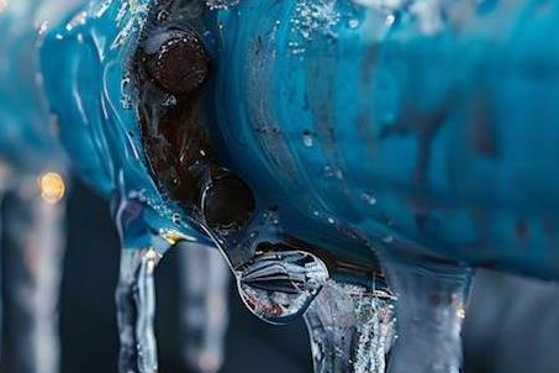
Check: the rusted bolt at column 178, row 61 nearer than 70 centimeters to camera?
Yes.
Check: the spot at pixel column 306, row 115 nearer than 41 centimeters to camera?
Yes.
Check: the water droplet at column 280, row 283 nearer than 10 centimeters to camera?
No.
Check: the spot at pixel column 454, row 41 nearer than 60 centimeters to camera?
Yes.
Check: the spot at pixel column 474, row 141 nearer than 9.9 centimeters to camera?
No.
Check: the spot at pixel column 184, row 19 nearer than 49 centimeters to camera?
Yes.
